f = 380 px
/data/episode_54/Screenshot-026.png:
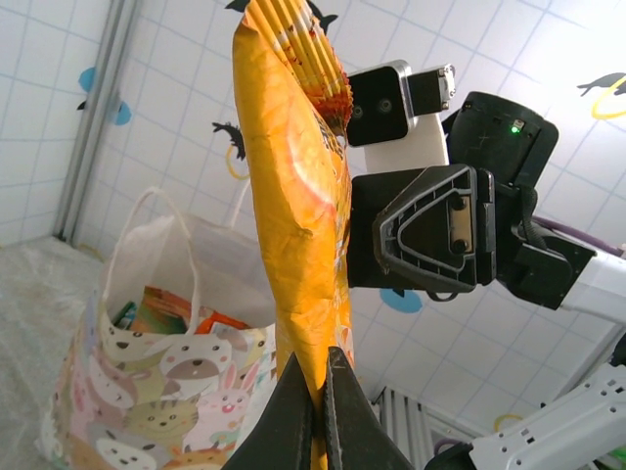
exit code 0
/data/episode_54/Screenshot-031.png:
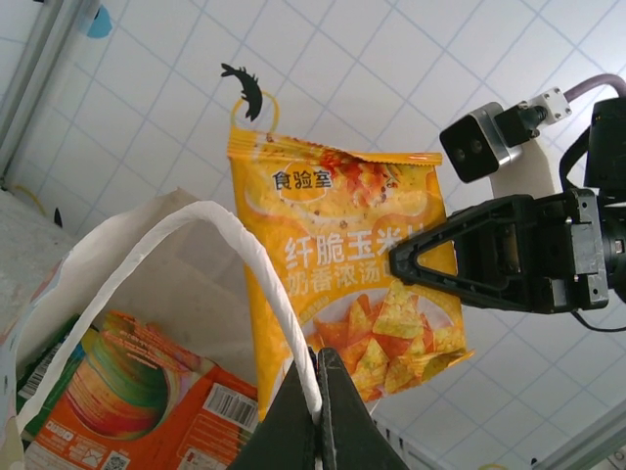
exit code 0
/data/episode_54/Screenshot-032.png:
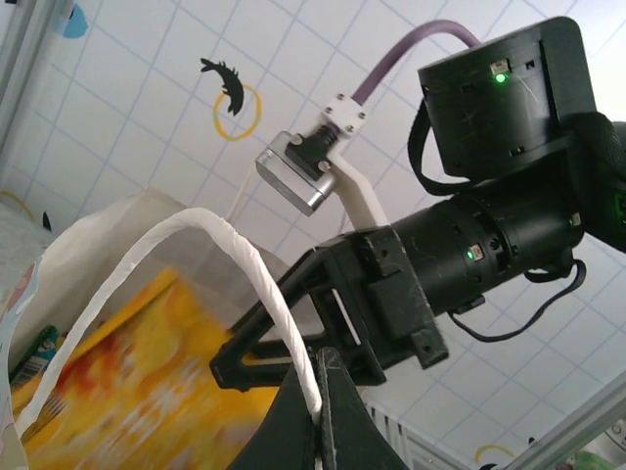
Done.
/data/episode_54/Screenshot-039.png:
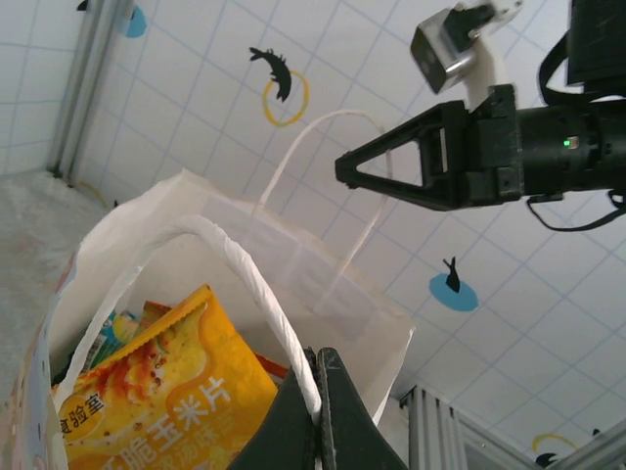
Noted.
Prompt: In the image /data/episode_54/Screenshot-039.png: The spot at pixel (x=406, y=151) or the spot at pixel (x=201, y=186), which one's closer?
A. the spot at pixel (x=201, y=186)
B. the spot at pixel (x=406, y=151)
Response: A. the spot at pixel (x=201, y=186)

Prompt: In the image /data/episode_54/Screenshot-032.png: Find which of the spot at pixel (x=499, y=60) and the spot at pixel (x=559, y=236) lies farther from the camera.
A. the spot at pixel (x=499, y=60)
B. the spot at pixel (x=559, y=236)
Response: B. the spot at pixel (x=559, y=236)

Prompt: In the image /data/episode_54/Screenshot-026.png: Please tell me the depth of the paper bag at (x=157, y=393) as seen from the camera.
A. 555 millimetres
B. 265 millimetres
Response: B. 265 millimetres

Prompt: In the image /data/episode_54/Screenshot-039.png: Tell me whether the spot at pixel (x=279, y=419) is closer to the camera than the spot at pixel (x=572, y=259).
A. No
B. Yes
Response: B. Yes

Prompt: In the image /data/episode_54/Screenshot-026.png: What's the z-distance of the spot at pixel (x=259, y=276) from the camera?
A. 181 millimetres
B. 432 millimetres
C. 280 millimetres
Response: B. 432 millimetres

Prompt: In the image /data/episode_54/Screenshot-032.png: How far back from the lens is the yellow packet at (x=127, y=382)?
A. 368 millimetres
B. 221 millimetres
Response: B. 221 millimetres

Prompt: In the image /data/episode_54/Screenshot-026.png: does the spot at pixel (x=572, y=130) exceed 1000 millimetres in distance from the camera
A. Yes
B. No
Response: B. No

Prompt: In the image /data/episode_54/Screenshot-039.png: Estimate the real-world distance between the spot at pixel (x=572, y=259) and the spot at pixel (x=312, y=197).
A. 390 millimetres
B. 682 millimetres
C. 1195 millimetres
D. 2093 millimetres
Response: A. 390 millimetres

